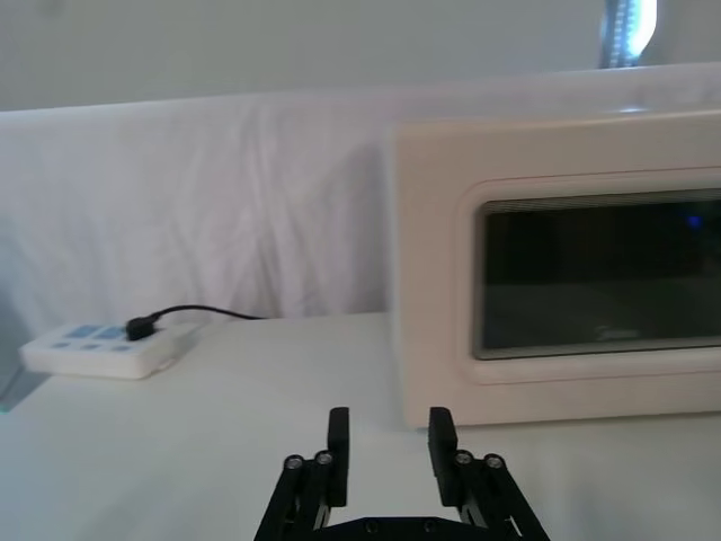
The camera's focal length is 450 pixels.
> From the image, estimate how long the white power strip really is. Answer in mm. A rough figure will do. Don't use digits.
one hundred eighty-six millimetres
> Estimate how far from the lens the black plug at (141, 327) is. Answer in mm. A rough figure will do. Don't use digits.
five hundred twenty-eight millimetres
